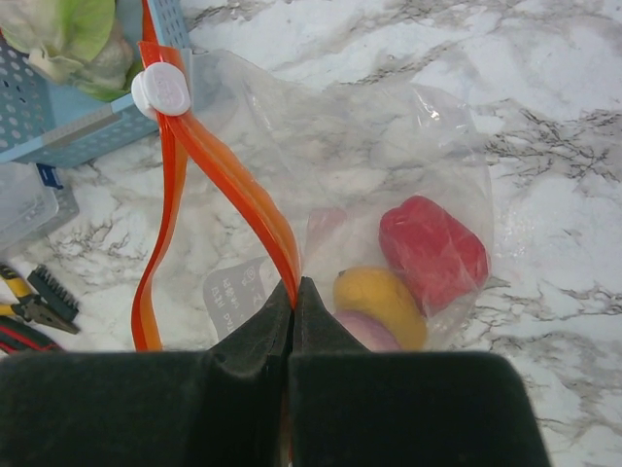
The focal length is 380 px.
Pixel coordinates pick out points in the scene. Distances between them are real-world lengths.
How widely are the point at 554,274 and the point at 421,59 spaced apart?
228mm

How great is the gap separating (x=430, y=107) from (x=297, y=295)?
0.960ft

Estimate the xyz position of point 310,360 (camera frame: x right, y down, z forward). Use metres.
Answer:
(0.000, 0.011, 0.034)

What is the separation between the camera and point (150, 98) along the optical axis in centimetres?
10.7

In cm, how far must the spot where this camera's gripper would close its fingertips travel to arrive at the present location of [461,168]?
25.4

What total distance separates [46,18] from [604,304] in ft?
1.760

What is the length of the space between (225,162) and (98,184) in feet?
1.264

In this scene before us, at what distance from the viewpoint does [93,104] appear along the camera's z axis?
0.439 m

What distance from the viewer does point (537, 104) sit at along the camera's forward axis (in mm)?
333

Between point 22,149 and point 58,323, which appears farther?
point 58,323

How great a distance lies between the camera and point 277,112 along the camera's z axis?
38.6 cm

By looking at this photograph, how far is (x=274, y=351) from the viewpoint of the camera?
0.079 metres

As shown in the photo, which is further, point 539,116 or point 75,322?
point 75,322

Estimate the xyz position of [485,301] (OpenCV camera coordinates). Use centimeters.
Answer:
(15.1, 5.8, 33.4)

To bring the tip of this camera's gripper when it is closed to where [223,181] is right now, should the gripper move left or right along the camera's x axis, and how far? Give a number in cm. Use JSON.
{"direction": "left", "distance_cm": 2.1}

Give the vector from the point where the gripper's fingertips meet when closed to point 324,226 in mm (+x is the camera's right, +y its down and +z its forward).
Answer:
(16, -29, 218)

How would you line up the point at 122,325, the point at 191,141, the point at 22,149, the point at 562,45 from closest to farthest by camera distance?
the point at 191,141 → the point at 562,45 → the point at 22,149 → the point at 122,325

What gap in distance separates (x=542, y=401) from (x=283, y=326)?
32.2 cm

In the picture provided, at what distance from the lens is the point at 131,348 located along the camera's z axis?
0.413m

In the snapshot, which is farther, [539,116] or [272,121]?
[272,121]

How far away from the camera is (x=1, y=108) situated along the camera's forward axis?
39.3cm

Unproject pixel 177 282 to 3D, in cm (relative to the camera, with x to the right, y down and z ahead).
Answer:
(-14.5, 5.0, 40.4)

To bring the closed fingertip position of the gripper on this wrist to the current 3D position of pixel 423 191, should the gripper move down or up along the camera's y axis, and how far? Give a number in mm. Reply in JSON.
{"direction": "up", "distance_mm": 61}

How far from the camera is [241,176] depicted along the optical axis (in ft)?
0.400

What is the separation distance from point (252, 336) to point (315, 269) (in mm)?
275

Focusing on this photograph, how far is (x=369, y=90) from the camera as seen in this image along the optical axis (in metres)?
0.368

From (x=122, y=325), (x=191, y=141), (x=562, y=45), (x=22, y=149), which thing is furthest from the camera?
(x=122, y=325)
